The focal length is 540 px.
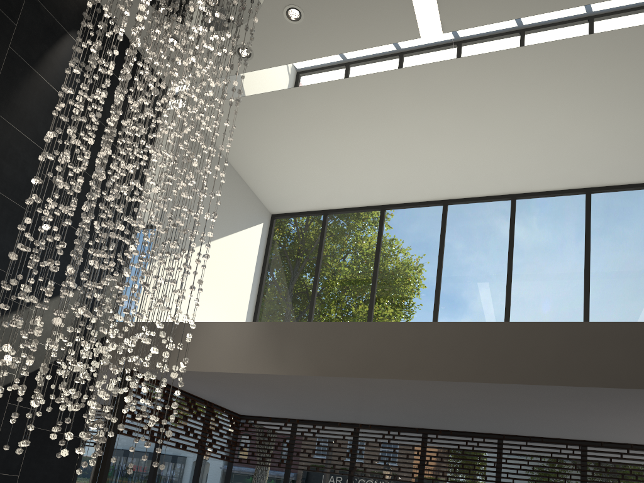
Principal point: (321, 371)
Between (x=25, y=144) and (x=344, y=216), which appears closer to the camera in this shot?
(x=25, y=144)

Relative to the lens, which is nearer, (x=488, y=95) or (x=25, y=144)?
(x=25, y=144)

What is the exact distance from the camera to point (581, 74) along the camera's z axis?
5076mm

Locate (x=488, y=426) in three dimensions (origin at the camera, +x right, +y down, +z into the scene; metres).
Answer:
(1.79, 0.58, 5.81)

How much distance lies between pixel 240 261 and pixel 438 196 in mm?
2816

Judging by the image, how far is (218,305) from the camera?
704cm

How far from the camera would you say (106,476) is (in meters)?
5.24

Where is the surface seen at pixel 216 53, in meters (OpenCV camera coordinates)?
(-0.76, -2.28, 3.87)

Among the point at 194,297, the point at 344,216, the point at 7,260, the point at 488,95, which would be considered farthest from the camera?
the point at 344,216

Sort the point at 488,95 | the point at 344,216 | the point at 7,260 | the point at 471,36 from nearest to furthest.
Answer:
the point at 7,260 < the point at 471,36 < the point at 488,95 < the point at 344,216

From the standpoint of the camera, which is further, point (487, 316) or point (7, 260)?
point (487, 316)

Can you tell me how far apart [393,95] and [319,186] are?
196 centimetres

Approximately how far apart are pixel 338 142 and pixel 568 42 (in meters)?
2.61

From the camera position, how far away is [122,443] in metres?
5.49

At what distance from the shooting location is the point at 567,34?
4.69 m

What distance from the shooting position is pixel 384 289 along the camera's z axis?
23.9ft

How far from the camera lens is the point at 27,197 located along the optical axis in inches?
173

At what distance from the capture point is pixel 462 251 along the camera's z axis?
7.04 m

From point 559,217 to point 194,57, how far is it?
4.61 metres

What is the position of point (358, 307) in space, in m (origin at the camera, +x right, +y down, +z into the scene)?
(0.49, -0.88, 7.35)

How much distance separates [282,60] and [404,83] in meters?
1.24

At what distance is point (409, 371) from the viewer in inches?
173

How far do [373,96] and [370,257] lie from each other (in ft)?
7.35
